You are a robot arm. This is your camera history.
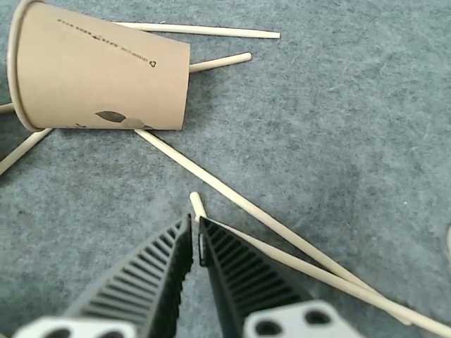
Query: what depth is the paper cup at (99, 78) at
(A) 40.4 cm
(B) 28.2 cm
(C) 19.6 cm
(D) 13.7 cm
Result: D
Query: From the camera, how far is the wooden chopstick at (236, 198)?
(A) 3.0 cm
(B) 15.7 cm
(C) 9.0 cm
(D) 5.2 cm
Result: B
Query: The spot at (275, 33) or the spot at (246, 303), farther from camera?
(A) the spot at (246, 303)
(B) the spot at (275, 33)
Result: B
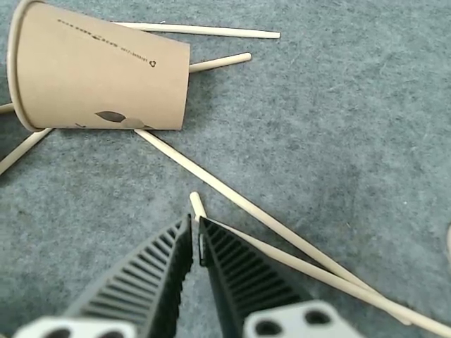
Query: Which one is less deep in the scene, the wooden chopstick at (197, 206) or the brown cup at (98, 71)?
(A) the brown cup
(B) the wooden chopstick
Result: A
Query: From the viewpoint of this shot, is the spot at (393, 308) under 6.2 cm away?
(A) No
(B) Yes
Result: A
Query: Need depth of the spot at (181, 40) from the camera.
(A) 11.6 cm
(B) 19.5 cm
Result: B
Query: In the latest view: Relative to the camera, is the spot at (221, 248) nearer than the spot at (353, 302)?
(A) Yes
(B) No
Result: A
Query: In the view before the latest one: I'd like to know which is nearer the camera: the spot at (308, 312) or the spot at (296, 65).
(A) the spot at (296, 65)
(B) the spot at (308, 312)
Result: B
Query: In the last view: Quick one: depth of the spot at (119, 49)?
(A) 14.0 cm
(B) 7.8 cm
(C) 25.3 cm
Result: A
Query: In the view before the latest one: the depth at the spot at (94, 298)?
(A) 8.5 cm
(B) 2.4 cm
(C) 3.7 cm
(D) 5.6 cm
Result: A
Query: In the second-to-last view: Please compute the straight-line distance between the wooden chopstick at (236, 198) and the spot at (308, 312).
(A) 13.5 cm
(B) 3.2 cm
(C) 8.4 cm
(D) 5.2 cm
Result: C
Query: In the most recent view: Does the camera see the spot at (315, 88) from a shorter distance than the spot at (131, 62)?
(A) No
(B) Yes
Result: A
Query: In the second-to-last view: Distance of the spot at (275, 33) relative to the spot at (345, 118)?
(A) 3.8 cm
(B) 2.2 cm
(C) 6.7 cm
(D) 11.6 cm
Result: C
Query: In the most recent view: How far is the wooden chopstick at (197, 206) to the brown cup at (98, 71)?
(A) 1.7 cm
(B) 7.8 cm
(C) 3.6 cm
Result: B
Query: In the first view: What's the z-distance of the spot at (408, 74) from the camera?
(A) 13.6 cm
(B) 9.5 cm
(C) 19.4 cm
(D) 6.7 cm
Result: C
